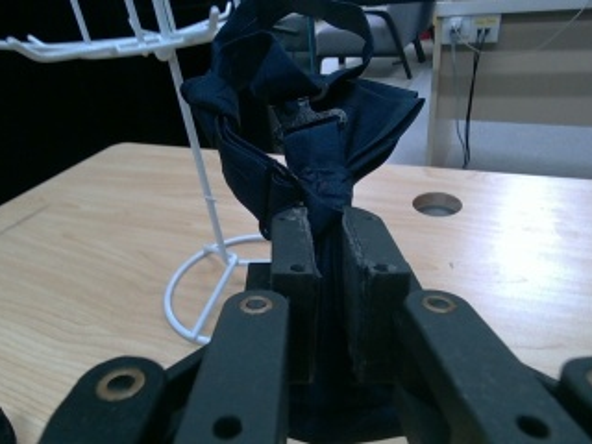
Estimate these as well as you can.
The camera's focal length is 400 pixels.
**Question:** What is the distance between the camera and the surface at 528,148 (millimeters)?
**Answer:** 1788 mm

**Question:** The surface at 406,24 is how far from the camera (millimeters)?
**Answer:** 2984 mm

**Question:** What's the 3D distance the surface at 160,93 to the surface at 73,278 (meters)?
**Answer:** 1.229 m

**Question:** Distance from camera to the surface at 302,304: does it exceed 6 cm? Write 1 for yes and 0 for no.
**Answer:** 1

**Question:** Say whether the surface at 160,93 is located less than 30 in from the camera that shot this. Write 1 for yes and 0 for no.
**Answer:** 0

